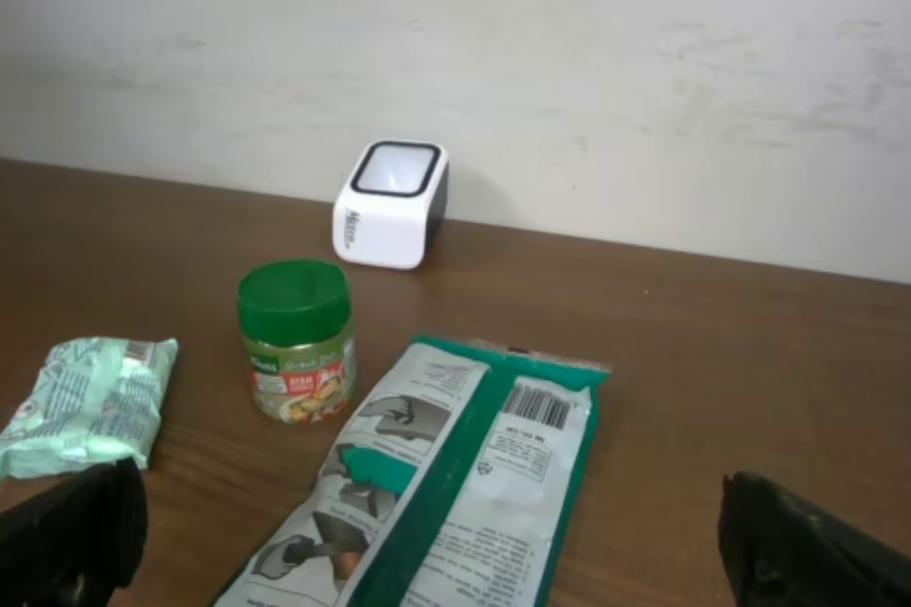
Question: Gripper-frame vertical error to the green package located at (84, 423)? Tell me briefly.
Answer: It's 128 mm down.

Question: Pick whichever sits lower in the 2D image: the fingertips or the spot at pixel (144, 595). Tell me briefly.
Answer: The spot at pixel (144, 595) is lower in the 2D image.

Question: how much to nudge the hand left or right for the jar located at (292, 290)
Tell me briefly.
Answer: Best guess: 75 mm left.

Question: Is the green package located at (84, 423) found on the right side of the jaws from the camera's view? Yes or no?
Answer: no

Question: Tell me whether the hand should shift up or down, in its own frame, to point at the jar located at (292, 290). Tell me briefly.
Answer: You'd move down.

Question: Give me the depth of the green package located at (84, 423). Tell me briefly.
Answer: That's 317 mm.

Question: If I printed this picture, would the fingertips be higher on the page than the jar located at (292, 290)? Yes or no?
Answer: No.

